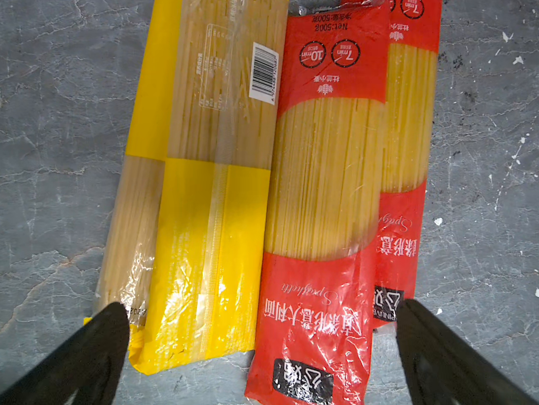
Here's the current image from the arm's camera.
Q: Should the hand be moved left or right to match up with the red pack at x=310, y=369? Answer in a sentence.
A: The red pack at x=310, y=369 lies to the gripper's right.
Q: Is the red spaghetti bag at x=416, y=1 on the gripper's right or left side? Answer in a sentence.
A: The red spaghetti bag at x=416, y=1 lies to the gripper's right.
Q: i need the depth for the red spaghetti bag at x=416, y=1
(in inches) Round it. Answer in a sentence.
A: The range from the camera to the red spaghetti bag at x=416, y=1 is 9 in.
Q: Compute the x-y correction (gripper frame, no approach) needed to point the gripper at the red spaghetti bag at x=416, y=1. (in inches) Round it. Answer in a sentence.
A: The in-plane displacement from the gripper axis to the red spaghetti bag at x=416, y=1 amounts to 5 in to the right and 4 in up.
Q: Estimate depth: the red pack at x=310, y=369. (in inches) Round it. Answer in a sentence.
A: From where the picture was taken, the red pack at x=310, y=369 is about 7 in away.
